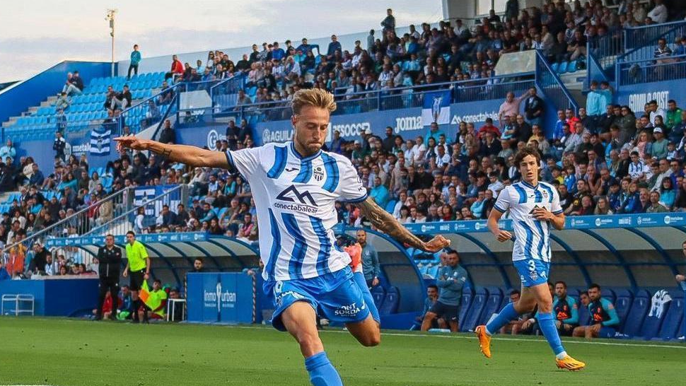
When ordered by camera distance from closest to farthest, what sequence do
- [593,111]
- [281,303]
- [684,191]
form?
[281,303], [684,191], [593,111]

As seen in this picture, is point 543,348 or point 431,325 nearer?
point 543,348

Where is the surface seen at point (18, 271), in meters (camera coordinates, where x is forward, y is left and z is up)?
(36.99, 9.02, -2.17)

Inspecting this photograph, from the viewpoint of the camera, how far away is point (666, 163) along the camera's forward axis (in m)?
22.3

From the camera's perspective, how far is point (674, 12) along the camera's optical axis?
1129 inches

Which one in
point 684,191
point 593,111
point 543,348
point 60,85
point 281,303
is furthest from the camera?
point 60,85

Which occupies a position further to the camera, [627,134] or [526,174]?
[627,134]

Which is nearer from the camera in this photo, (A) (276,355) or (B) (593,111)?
(A) (276,355)

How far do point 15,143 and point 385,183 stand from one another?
2178cm

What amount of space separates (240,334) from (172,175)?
13.6m

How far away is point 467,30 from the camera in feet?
110

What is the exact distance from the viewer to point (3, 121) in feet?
171

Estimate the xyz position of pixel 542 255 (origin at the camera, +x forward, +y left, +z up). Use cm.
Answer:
(1451, -216, -68)

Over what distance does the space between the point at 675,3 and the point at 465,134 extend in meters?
5.30

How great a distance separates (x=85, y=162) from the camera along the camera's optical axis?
41436 mm

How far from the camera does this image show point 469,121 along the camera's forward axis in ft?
99.1

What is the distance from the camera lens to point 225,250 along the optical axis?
2972 centimetres

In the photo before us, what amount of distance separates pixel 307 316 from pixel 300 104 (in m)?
1.25

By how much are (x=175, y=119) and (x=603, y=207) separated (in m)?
20.6

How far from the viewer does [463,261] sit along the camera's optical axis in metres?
24.6

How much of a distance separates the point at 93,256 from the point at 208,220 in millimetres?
4341

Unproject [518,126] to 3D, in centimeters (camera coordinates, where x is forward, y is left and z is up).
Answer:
(2705, -356, 135)

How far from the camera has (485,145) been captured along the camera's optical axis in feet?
89.5
